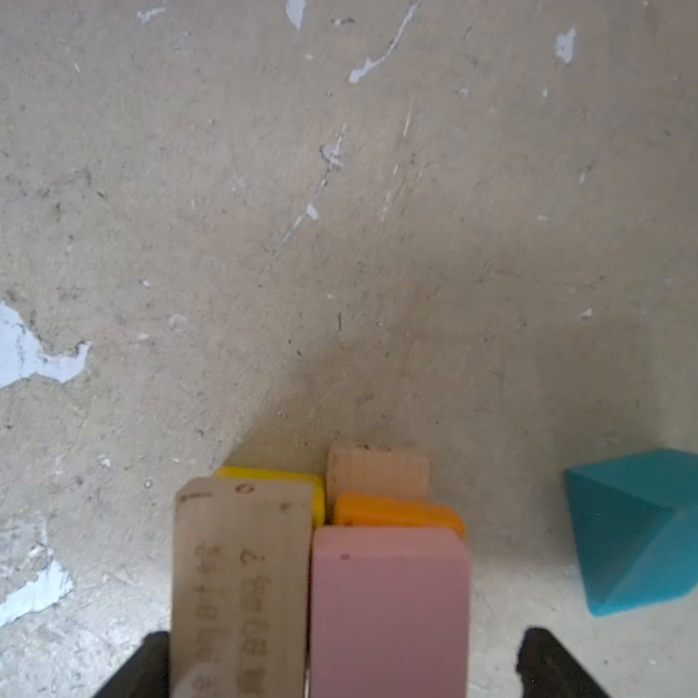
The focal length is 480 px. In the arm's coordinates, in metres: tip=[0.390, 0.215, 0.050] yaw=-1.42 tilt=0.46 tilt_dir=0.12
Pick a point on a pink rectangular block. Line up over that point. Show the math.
Pink rectangular block: at (387, 629)
Spot straight below the gripper: (339, 661)
Gap right in the image ≈ 0.008 m
Gap up in the image ≈ 0.009 m
Image right, in the arm's axes = (cos(yaw), sin(yaw)) = (cos(-1.42), sin(-1.42)) = (0.150, -0.989)
Image up, in the arm's axes = (-sin(yaw), cos(yaw)) = (0.989, 0.150)
Move = gap right * image right + gap up * image up = 0.008 * (0.150, -0.989) + 0.009 * (0.989, 0.150) = (0.010, -0.007) m
Goal = tip + move = (0.390, 0.215) + (0.010, -0.007) = (0.400, 0.208) m
Length of the move = sqrt(0.010^2 + (-0.007)^2) = 0.012 m
Lined up before the move (within 0.02 m)? 0.012 < 0.02, so yes
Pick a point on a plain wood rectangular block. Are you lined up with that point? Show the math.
Plain wood rectangular block: at (239, 629)
Spot straight below the gripper: (339, 661)
Gap right in the image ≈ -0.018 m
Gap up in the image ≈ 0.009 m
Image right, in the arm's axes = (cos(yaw), sin(yaw)) = (cos(-1.42), sin(-1.42)) = (0.150, -0.989)
Image up, in the arm's axes = (-sin(yaw), cos(yaw)) = (0.989, 0.150)
Move = gap right * image right + gap up * image up = -0.018 * (0.150, -0.989) + 0.009 * (0.989, 0.150) = (0.006, 0.019) m
Goal = tip + move = (0.390, 0.215) + (0.006, 0.019) = (0.396, 0.234) m
Length of the move = sqrt(0.006^2 + 0.019^2) = 0.01992 m
Lined up (within 0.02 m)? 0.01992 < 0.02, so yes
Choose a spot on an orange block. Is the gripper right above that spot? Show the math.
Orange block: at (394, 513)
Spot straight below the gripper: (339, 661)
Gap right in the image ≈ 0.013 m
Gap up in the image ≈ 0.024 m
Image right, in the arm's axes = (cos(yaw), sin(yaw)) = (cos(-1.42), sin(-1.42)) = (0.150, -0.989)
Image up, in the arm's axes = (-sin(yaw), cos(yaw)) = (0.989, 0.150)
Move = gap right * image right + gap up * image up = 0.013 * (0.150, -0.989) + 0.024 * (0.989, 0.150) = (0.026, -0.009) m
Goal = tip + move = (0.390, 0.215) + (0.026, -0.009) = (0.416, 0.206) m
Length of the move = sqrt(0.026^2 + (-0.009)^2) = 0.028 m
Lined up (within 0.02 m)? 0.028 >= 0.02, so no
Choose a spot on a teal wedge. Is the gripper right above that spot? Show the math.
Teal wedge: at (659, 534)
Spot straight below the gripper: (339, 661)
Gap right in the image ≈ 0.066 m
Gap up in the image ≈ 0.022 m
Image right, in the arm's axes = (cos(yaw), sin(yaw)) = (cos(-1.42), sin(-1.42)) = (0.150, -0.989)
Image up, in the arm's axes = (-sin(yaw), cos(yaw)) = (0.989, 0.150)
Move = gap right * image right + gap up * image up = 0.066 * (0.150, -0.989) + 0.022 * (0.989, 0.150) = (0.032, -0.062) m
Goal = tip + move = (0.390, 0.215) + (0.032, -0.062) = (0.422, 0.153) m
Length of the move = sqrt(0.032^2 + (-0.062)^2) = 0.070 m
Lined up (within 0.02 m)? 0.070 >= 0.02, so no
